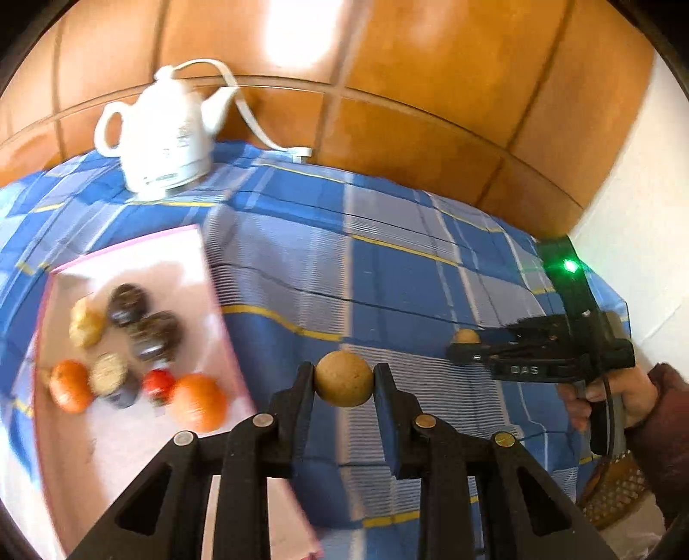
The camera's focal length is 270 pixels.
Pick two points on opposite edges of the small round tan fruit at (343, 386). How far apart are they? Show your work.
Real size ≈ 2.5 cm
Edge pixels: (342, 407), (346, 351)
Size in the image = sqrt((346 - 342)^2 + (407 - 351)^2) = 56 px
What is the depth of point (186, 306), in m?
0.207
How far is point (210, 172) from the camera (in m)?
0.364
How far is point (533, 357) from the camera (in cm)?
15.1
